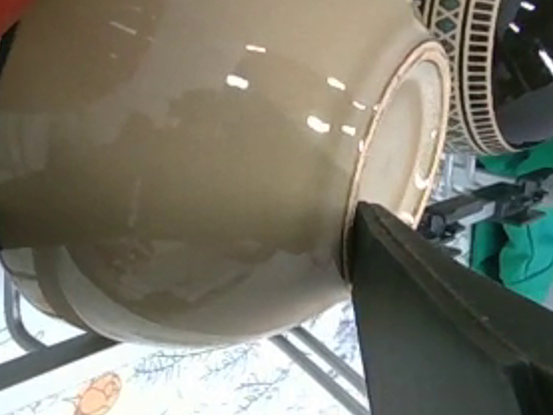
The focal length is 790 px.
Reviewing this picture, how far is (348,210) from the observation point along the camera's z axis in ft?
0.47

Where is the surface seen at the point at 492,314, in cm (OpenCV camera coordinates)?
(2.4, 1.2, 9.5)

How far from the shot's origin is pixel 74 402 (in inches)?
10.94

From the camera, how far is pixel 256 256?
0.14 metres

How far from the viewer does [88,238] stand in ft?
0.44

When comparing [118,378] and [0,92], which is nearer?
[0,92]

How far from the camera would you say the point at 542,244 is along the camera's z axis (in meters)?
0.52

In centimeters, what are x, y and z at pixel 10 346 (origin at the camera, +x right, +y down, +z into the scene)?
(-8.4, 4.4, 24.7)

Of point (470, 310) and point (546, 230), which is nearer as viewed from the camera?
point (470, 310)

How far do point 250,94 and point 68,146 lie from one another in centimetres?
3.2

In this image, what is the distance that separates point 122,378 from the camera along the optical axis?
0.969ft

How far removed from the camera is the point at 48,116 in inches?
5.21

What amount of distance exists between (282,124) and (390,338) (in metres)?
0.04

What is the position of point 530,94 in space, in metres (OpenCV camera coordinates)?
(0.093, -0.042, 0.299)

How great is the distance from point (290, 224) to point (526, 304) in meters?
0.05

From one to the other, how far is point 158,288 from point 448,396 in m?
0.06

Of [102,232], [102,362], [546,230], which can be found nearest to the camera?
[102,232]

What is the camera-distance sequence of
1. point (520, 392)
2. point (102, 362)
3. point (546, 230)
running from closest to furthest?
point (520, 392)
point (102, 362)
point (546, 230)

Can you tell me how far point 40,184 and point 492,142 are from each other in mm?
222

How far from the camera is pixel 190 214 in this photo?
131 millimetres

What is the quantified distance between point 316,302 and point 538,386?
0.258 ft

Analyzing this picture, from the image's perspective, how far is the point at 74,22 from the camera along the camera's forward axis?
0.432ft
